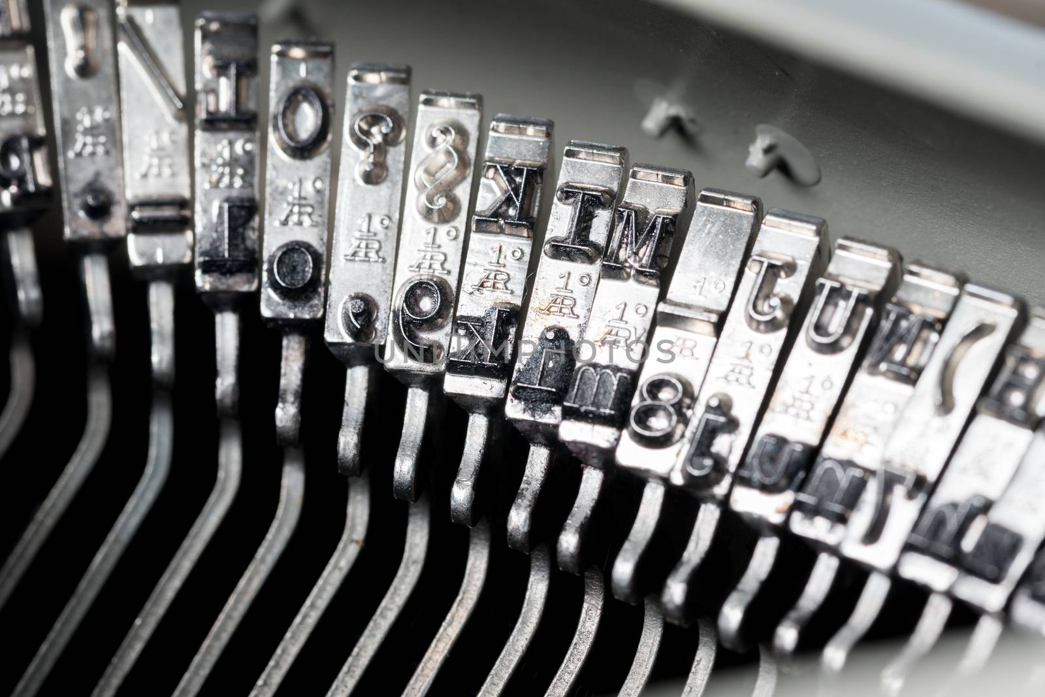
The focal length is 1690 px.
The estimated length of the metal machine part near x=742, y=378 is 0.7 inches.
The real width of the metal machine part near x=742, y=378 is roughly 0.1 inches.
